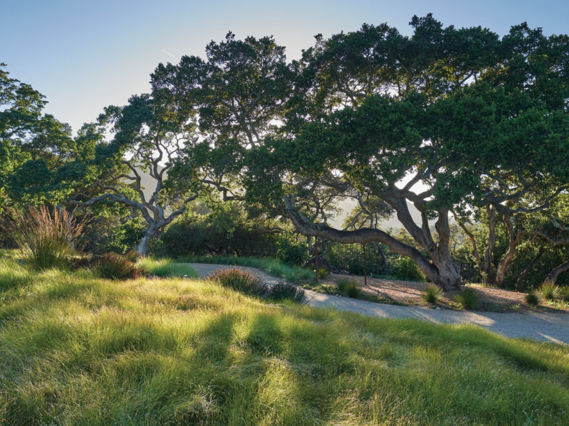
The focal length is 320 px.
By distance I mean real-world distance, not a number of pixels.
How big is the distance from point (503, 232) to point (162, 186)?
709 inches

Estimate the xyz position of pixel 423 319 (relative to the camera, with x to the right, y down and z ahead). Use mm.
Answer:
(2747, 2121, 6374)

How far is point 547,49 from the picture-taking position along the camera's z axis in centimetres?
954

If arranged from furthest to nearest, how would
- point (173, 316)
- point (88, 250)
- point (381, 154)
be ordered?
1. point (88, 250)
2. point (381, 154)
3. point (173, 316)

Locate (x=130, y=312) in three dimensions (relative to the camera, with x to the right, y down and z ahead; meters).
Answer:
(-1.83, 1.18, 3.71)

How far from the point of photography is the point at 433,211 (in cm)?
857

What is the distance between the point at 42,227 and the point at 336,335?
21.4 ft

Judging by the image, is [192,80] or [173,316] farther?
[192,80]

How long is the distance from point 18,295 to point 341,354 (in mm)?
4680

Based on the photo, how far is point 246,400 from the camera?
215cm

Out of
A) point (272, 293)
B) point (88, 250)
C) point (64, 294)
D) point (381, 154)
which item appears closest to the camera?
point (64, 294)

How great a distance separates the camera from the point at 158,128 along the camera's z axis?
53.2 ft

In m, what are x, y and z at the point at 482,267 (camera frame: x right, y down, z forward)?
(10.25, 2.82, 16.75)

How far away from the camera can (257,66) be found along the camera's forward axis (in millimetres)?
12418

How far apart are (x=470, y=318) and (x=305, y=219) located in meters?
6.34

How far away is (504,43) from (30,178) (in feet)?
59.2

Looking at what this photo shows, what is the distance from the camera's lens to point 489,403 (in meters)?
2.46

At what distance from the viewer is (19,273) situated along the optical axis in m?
5.40

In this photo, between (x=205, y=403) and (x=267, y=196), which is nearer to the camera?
(x=205, y=403)

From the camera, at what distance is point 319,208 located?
18.3 meters

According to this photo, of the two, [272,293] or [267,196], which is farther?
[267,196]

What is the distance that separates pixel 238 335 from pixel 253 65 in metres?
11.5

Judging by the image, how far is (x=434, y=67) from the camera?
1049 cm
